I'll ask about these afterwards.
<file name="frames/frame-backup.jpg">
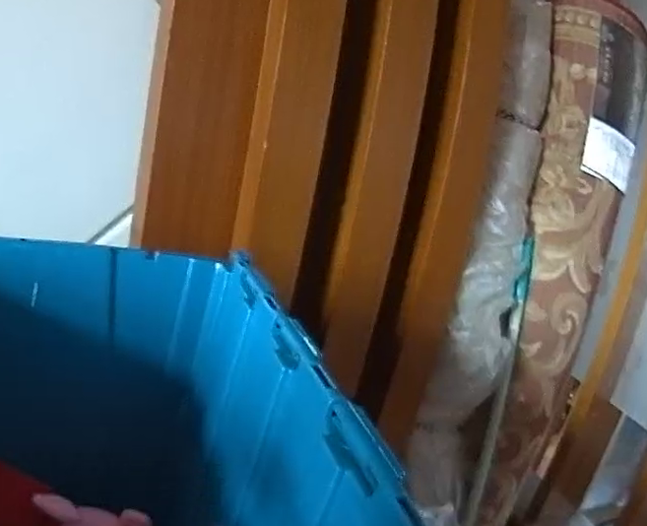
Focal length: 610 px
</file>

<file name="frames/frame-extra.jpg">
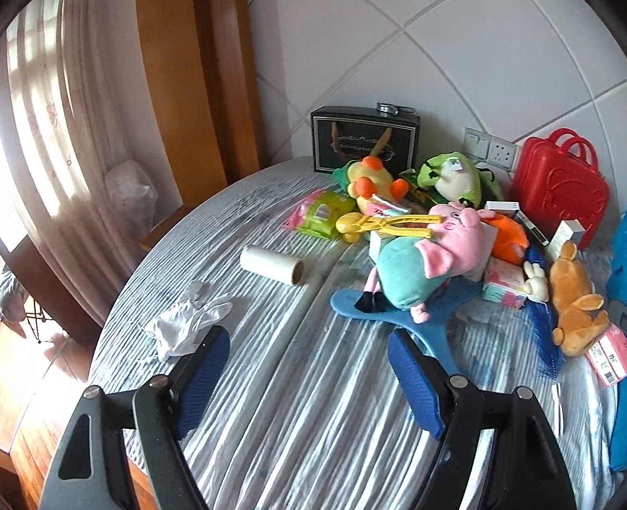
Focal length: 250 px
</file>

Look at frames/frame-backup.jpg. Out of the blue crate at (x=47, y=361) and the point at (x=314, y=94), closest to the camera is the blue crate at (x=47, y=361).
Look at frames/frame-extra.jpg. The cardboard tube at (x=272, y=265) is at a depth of 0.388 m.
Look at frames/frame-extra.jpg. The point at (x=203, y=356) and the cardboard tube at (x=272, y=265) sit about 0.305 m from each other.
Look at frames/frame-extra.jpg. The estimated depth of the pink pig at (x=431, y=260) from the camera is 0.302 m.
